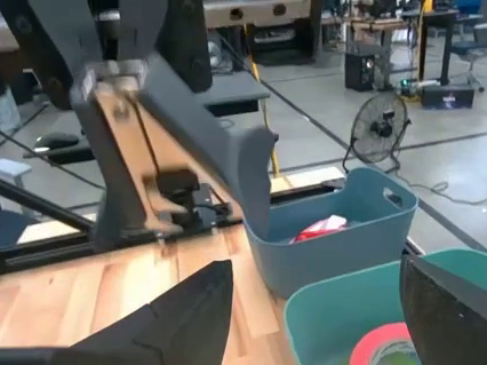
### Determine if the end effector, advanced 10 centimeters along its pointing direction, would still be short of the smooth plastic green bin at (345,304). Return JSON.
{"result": true}

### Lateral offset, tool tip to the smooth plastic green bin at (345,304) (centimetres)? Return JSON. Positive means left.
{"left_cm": -6.4}

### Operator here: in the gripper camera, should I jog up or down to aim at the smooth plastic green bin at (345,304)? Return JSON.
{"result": "down"}

